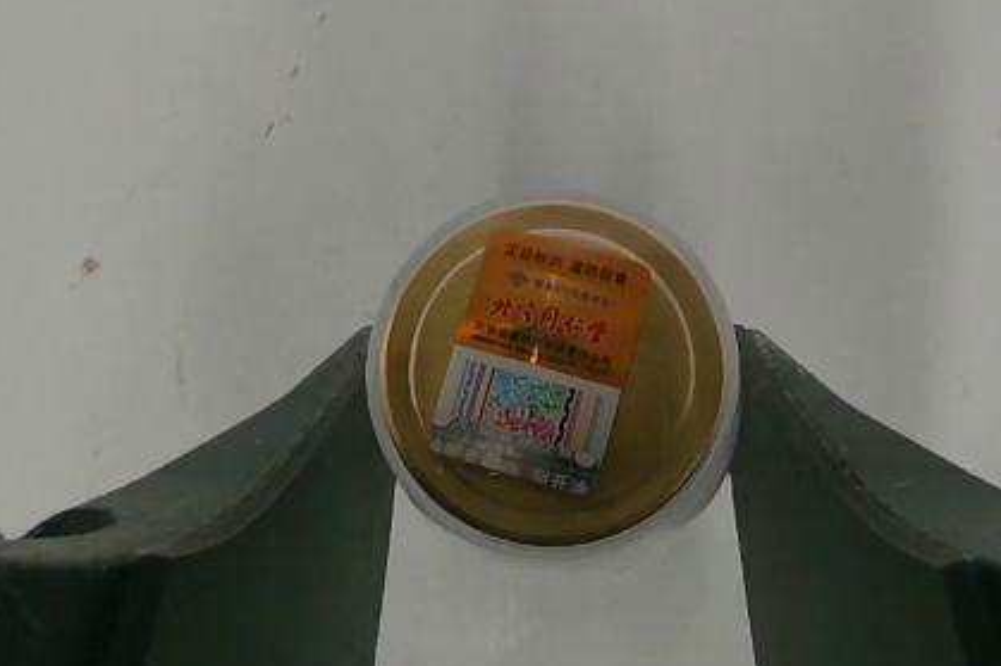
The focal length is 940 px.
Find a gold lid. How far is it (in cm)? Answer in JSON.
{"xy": [674, 414], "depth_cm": 11.6}
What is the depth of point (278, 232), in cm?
23.0
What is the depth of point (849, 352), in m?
0.213
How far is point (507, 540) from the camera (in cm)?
11.2
